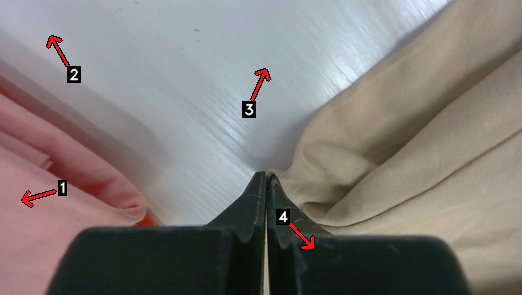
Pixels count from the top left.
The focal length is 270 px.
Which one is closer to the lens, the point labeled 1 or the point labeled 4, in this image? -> point labeled 4
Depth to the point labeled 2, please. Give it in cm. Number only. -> 12.7
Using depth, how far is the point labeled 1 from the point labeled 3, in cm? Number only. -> 12.2
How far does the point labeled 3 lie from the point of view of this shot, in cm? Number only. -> 12.5
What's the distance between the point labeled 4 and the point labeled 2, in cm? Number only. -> 15.9
